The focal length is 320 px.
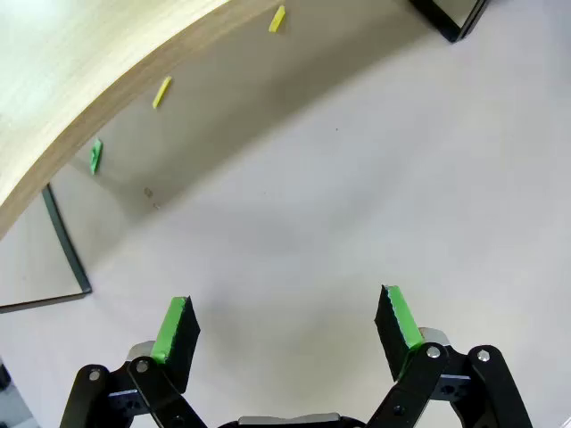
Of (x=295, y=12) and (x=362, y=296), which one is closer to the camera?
(x=362, y=296)

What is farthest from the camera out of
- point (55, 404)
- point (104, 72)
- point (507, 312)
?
point (55, 404)

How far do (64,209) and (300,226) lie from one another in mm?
222

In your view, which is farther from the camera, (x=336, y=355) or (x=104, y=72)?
(x=336, y=355)

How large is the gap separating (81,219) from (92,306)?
0.08 meters

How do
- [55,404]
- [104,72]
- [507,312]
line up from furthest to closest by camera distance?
[55,404]
[507,312]
[104,72]

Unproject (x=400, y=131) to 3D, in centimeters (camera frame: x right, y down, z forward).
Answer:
(8.7, -6.6, 23.0)

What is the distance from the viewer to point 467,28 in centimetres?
20.9

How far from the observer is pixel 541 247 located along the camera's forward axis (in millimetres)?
211

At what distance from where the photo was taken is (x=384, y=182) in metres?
0.23

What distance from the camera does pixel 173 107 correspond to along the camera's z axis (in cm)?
25.1

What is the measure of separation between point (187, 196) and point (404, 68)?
203 mm

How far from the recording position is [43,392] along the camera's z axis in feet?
0.81

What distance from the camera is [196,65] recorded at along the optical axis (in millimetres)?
251

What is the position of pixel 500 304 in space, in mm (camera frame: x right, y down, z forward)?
(172, 69, 213)

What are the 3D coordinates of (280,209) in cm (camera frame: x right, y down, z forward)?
(-0.4, -0.6, 23.6)

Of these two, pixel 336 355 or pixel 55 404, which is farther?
pixel 55 404

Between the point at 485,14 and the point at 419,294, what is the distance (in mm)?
273

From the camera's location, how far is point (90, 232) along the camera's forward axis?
25.2 cm

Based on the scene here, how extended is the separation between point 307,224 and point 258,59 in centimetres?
14.2

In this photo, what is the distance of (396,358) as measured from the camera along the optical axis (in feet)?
0.36

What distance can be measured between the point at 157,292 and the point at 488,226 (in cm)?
26.7

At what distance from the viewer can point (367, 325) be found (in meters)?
0.22
